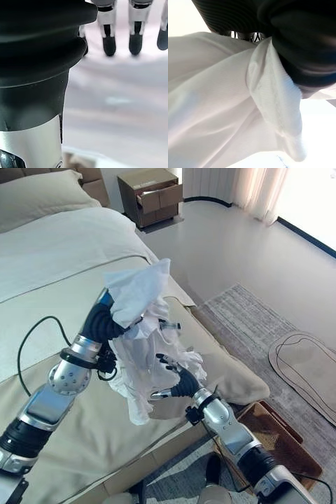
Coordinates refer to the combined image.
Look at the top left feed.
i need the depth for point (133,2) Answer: approx. 0.140 metres
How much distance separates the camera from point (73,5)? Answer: approx. 0.059 metres
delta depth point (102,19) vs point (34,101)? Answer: approx. 0.083 metres
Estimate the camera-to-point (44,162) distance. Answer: approx. 0.082 metres
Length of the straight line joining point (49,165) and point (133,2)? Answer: approx. 0.126 metres
